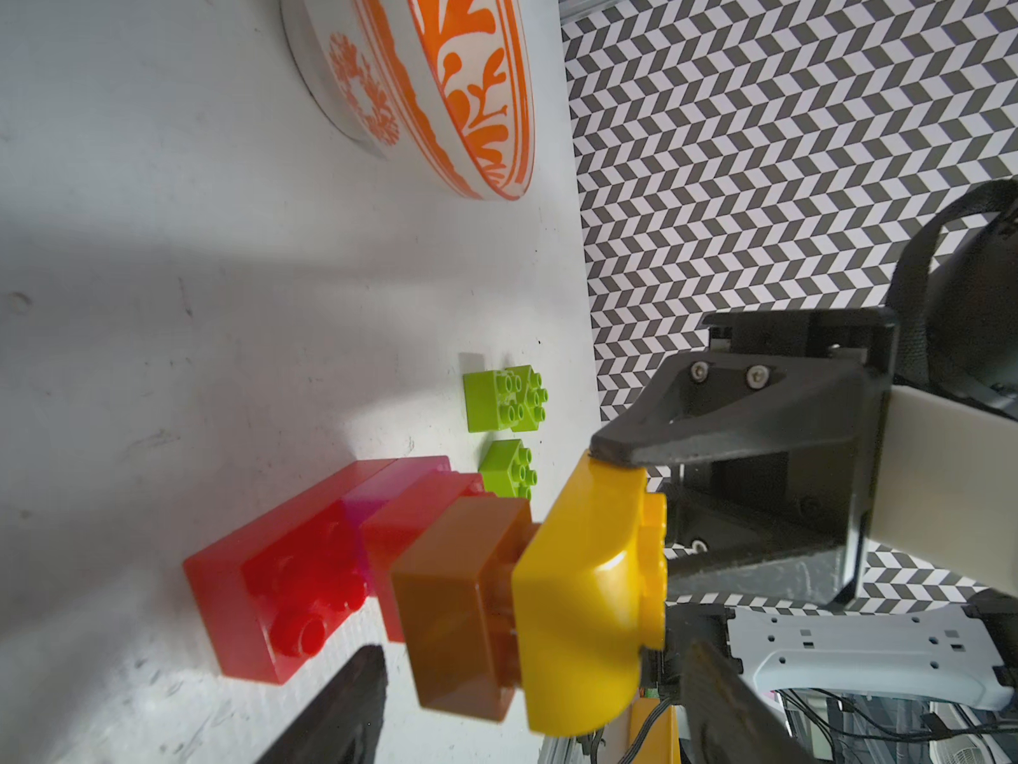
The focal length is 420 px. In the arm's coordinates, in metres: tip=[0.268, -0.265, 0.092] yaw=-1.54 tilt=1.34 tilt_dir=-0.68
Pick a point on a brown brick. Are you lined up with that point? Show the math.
Brown brick: at (454, 622)
Where the gripper would land if lowered straight down: (516, 653)
Error right in the picture: about -0.020 m
Error up in the picture: about 0.007 m
Picture right, in the arm's axes = (cos(yaw), sin(yaw)) = (cos(-1.54), sin(-1.54)) = (0.031, -1.000)
Picture up, in the arm's axes = (-sin(yaw), cos(yaw)) = (1.000, 0.031)
Move = error right * picture right + error up * picture up = -0.020 * (0.031, -1.000) + 0.007 * (1.000, 0.031) = (0.006, 0.020) m
New position = tip + move = (0.268, -0.265) + (0.006, 0.020) = (0.274, -0.245) m
Distance to move = sqrt(0.006^2 + 0.020^2) = 0.021 m
Lined up (within 0.02 m)? 0.021 >= 0.02, so no
